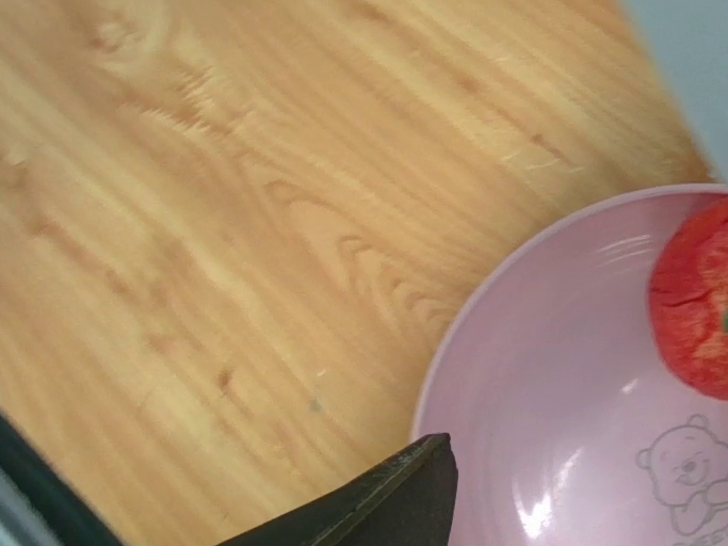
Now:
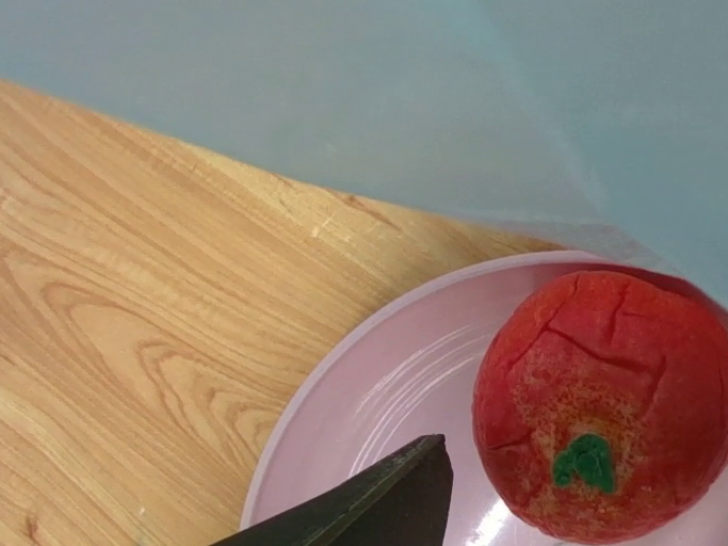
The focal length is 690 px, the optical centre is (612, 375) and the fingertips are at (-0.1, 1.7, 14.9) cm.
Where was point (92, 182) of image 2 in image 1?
[322, 105]
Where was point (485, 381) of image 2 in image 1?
[671, 256]
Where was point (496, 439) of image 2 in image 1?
[678, 297]
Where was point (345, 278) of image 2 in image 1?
[523, 200]
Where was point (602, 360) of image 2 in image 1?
out of view
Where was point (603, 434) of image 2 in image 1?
out of view
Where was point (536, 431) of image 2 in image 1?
[714, 291]
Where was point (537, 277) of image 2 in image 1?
[693, 203]
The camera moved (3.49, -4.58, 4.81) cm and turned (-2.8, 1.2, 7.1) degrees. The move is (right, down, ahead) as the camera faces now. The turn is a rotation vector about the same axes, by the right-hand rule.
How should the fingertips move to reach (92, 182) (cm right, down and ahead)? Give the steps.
Match in image 1: (322, 105)
Lens distortion: small
Without the rotation = (322, 105) rotated by (2.8, -1.2, -7.1) degrees = (265, 103)
Parallax in x = 265 - 92 = 173 px
Pixels from centre = 265 - 612 = -347 px
Depth = (focal length * move right - pixels from centre * move ahead) / parallax = (690 * 3.49 - (-347) * 4.81) / 173 = (2408.1 - (-1669.07)) / 173 = 4077.17 / 173 = 23.6 cm
Right of the camera ~ -18.1 cm
Down from the camera ~ -6.7 cm
Offset = (right, down, depth) - fingertips = (-18.1, -6.7, 23.6) - (-0.1, 1.7, 14.9) = (-18.0, -8.4, 8.7) cm
Would the fingertips close on that exact spot? no
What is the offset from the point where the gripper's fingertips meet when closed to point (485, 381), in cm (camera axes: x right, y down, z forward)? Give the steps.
Match in image 1: (671, 256)
Lens distortion: small
Without the rotation = (671, 256) rotated by (2.8, -1.2, -7.1) degrees = (640, 216)
Parallax in y = 216 - 381 = -165 px
Pixels from centre = 216 - 375 = -159 px
Depth = (focal length * move down - pixels from centre * move ahead) / parallax = (690 * (-4.58) - (-159) * 4.81) / (-165) = (-3160.2 - (-764.79)) / (-165) = -2395.41 / (-165) = 14.5 cm
Right of the camera = (x - centre x) * depth / focal length = (485 - 612) * 14.5 / 690 = -2.7 cm
Down from the camera = (y - centre y) * depth / focal length = (381 - 375) * 14.5 / 690 = 0.1 cm
Offset = (right, down, depth) - fingertips = (-2.7, 0.1, 14.5) - (-0.1, 1.7, 14.9) = (-2.6, -1.6, -0.4) cm
Would the fingertips close on that exact spot? maybe
